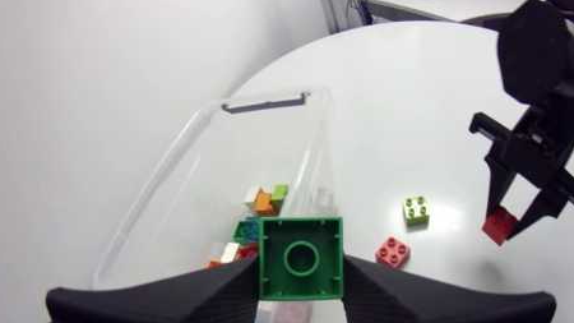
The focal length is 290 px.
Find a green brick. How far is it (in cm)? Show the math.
Location: (300, 240)
Opposite edges: (301, 218), (301, 299)
Apparent size = 299 - 218 = 81 px
Actual size ≈ 3.0 cm
Depth = focal length · actual size / apparent size = 290 · 3.0 / 81 = 10.7 cm
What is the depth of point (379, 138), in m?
0.488
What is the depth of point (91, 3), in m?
0.362
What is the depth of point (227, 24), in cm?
73.3
